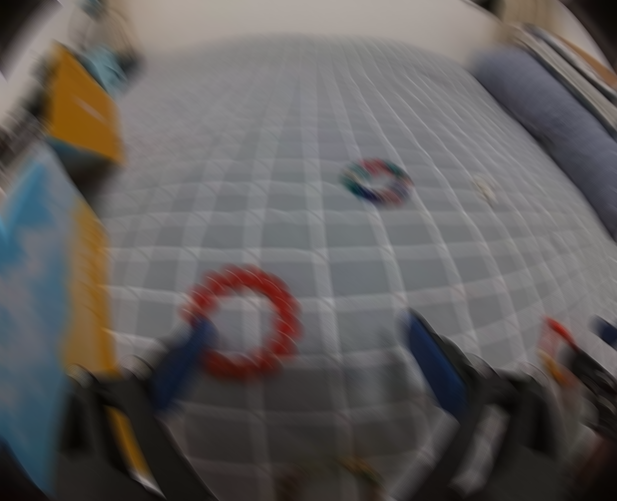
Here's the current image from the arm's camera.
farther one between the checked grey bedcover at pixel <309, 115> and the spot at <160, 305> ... checked grey bedcover at pixel <309, 115>
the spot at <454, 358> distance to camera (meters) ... 0.068
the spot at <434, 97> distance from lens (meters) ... 0.441
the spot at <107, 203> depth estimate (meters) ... 0.202
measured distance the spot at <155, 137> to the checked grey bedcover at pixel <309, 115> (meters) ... 0.256
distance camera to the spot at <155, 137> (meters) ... 0.301
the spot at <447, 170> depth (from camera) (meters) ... 0.240
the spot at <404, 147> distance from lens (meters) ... 0.266
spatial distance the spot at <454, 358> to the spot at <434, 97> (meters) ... 0.633
